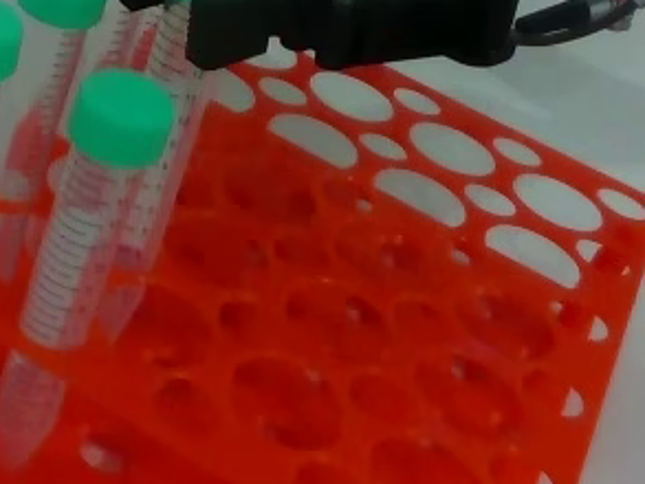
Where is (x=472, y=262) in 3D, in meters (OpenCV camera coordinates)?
(0.043, 0.006, 0.400)

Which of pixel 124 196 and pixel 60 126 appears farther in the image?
pixel 60 126

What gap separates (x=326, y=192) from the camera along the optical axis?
1.292 feet

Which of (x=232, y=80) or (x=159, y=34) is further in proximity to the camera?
(x=232, y=80)

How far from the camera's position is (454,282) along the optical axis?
15.17 inches

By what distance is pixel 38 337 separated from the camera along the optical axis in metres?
0.300

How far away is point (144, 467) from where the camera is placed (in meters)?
0.340

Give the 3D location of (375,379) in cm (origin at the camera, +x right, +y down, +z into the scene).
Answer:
(1.3, 3.3, 33.6)

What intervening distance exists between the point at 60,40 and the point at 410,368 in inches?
4.76

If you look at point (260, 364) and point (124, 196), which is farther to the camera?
point (260, 364)

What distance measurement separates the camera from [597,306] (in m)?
0.399

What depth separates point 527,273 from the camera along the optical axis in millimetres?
403

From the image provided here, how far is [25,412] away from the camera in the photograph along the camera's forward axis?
1.008 ft

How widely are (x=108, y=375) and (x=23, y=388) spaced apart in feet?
0.073

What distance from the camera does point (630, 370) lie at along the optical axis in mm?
468

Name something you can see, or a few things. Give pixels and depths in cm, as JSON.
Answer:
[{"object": "test tube", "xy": [166, 102], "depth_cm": 27.2}, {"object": "rack", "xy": [335, 344], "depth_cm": 34.5}]

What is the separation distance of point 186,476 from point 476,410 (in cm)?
7.7

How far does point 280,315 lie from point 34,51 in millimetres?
91
